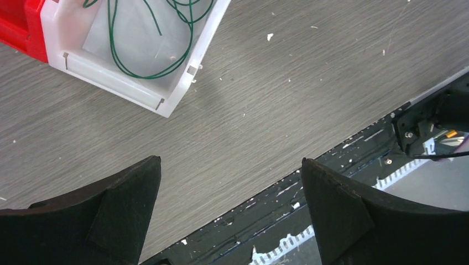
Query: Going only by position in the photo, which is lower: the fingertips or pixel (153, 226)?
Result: Pixel (153, 226).
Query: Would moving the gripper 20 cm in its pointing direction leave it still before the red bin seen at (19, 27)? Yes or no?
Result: No.
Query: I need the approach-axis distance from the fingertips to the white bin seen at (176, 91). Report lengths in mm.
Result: 93 mm.
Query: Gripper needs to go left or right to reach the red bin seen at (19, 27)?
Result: Left.
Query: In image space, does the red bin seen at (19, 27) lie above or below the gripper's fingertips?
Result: Above.
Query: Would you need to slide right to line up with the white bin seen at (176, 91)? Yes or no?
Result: No.
